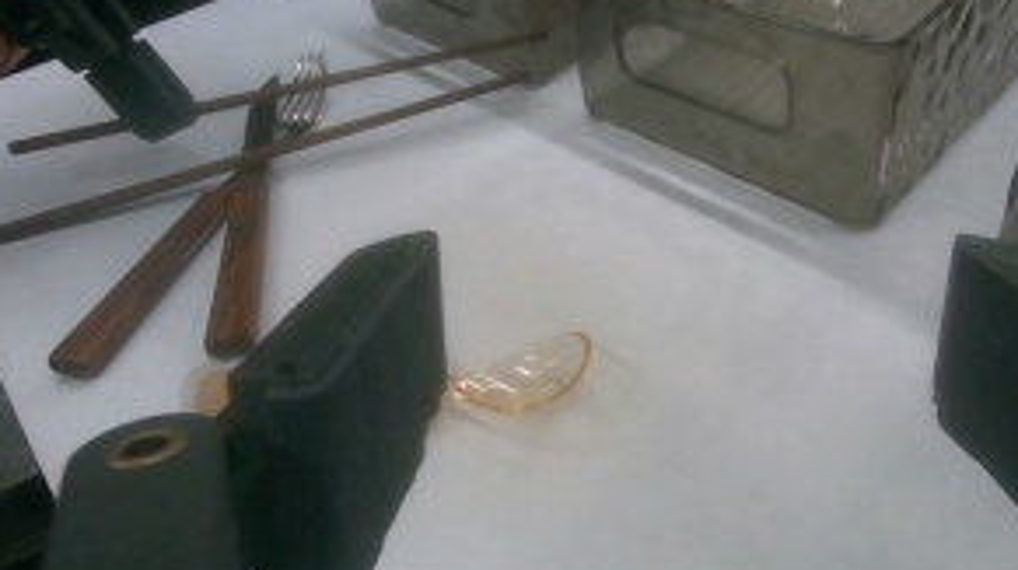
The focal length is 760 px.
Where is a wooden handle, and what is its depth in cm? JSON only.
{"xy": [89, 344], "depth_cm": 26.7}
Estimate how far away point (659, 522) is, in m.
0.204
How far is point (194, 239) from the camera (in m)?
0.311
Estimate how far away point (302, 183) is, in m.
0.344
